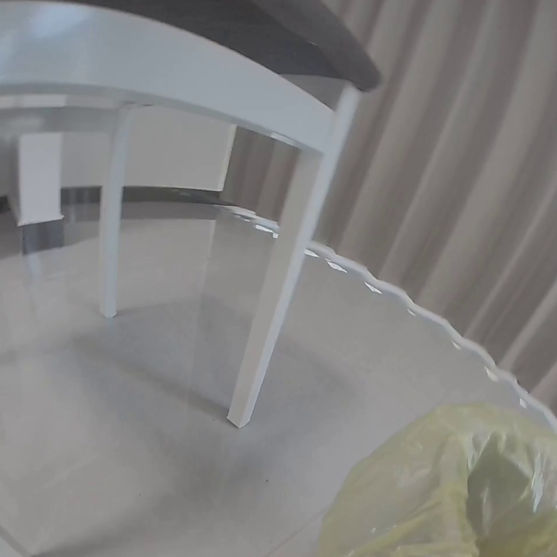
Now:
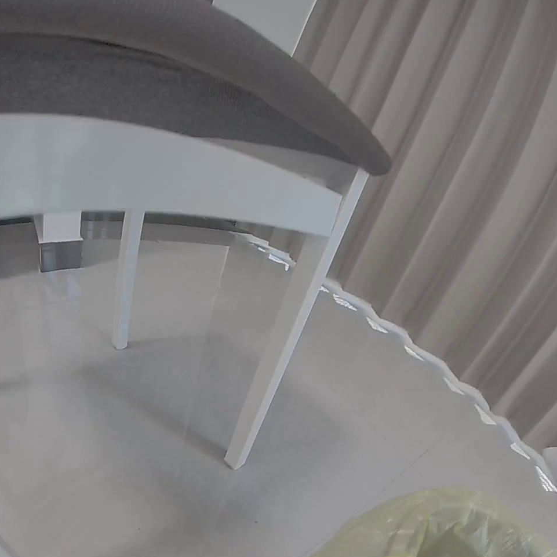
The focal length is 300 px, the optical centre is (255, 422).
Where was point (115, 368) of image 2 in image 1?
[105, 337]
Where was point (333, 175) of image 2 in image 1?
[324, 90]
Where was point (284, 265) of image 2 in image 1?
[272, 234]
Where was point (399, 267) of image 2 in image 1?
[393, 226]
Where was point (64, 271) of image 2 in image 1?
[47, 251]
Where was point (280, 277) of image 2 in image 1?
[269, 243]
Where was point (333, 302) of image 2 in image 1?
[327, 267]
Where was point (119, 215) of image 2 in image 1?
[98, 190]
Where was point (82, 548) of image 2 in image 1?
[79, 521]
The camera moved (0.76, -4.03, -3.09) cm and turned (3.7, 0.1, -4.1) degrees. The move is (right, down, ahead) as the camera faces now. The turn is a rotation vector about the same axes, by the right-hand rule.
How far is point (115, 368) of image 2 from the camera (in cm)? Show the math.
Same point in image 1: (105, 337)
Lens distortion: too large to triangulate
Depth by eye ≈ 56.3 cm
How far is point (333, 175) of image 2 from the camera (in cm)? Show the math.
Same point in image 1: (324, 90)
Lens distortion: too large to triangulate
Depth by eye ≈ 21.2 cm
